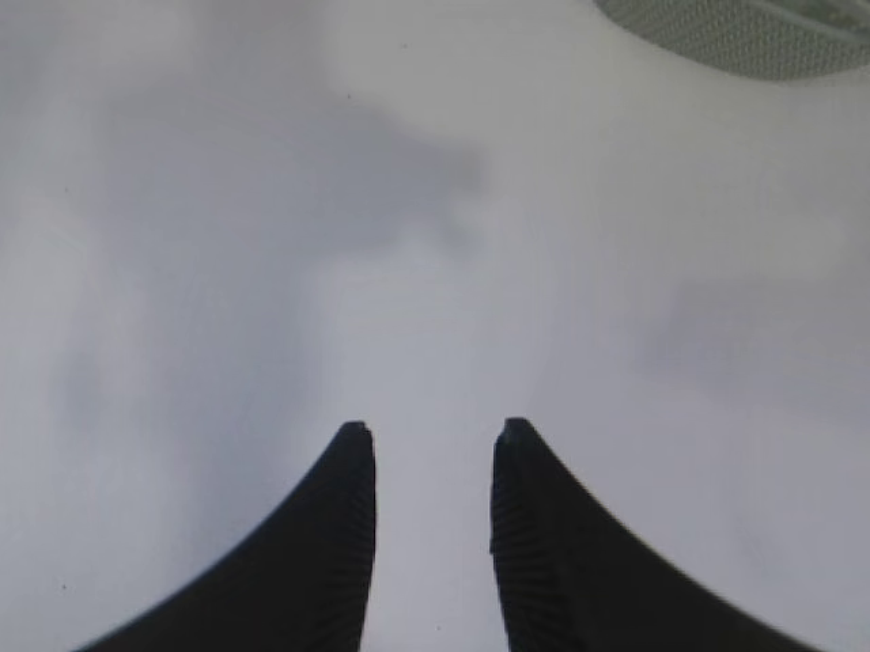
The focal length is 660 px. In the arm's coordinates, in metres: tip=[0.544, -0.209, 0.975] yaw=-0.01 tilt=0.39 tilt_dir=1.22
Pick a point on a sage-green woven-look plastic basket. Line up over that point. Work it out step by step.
Sage-green woven-look plastic basket: pixel (775, 40)
Going straight down, the gripper lands at: (368, 333)
Error right in the image ≈ 0.168 m
Error up in the image ≈ 0.123 m
Image right, in the arm's axes = (cos(yaw), sin(yaw)) = (cos(-0.01), sin(-0.01)) = (1.000, -0.010)
Image up, in the arm's axes = (-sin(yaw), cos(yaw)) = (0.010, 1.000)
Move = error right * image right + error up * image up = 0.168 * (1.000, -0.010) + 0.123 * (0.010, 1.000) = (0.169, 0.121) m
Target = tip + move = (0.544, -0.209) + (0.169, 0.121) = (0.713, -0.088) m
Distance to move = sqrt(0.169^2 + 0.121^2) = 0.208 m
Lined up already (within 0.02 m)? 0.208 >= 0.02, so no
